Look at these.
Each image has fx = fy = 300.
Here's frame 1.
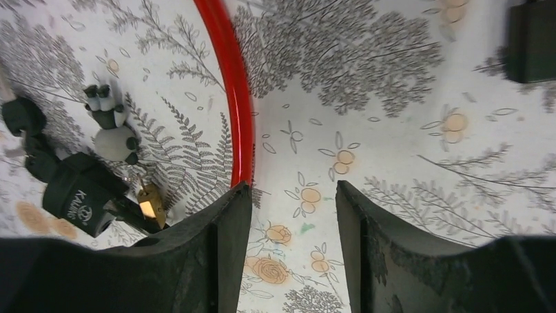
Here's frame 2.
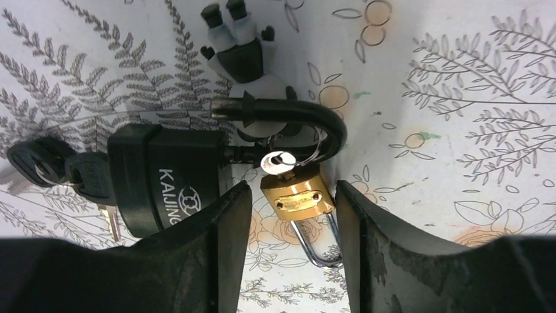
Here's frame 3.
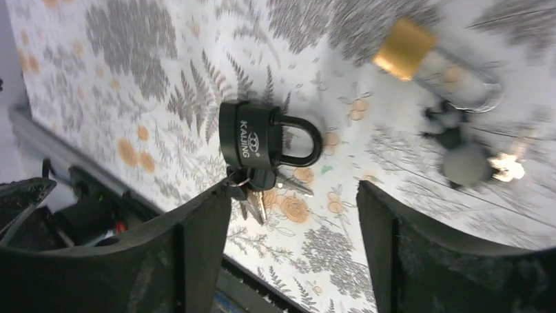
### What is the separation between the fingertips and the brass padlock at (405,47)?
About 10.6 centimetres straight-line.

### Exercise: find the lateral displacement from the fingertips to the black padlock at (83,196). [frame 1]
Close to 15.9 centimetres to the left.

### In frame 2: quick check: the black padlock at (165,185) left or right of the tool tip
Left, I think.

